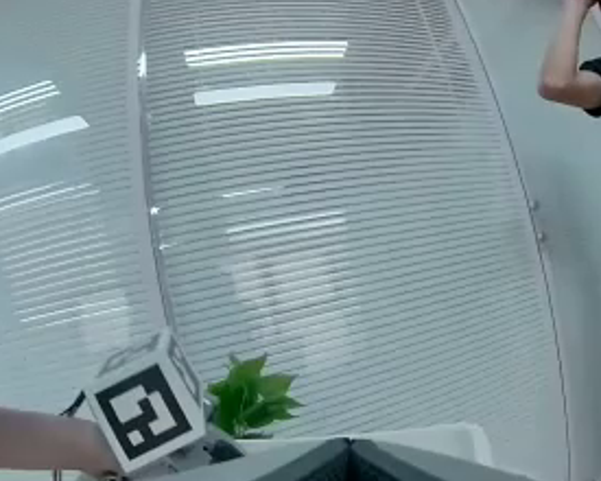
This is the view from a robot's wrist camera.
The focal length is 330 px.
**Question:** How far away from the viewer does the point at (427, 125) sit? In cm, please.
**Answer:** About 90.9 cm

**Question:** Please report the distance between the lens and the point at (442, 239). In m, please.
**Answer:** About 0.842 m

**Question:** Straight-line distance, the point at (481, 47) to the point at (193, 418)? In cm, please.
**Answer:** About 134.4 cm

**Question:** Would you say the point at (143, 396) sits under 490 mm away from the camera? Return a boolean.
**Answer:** True

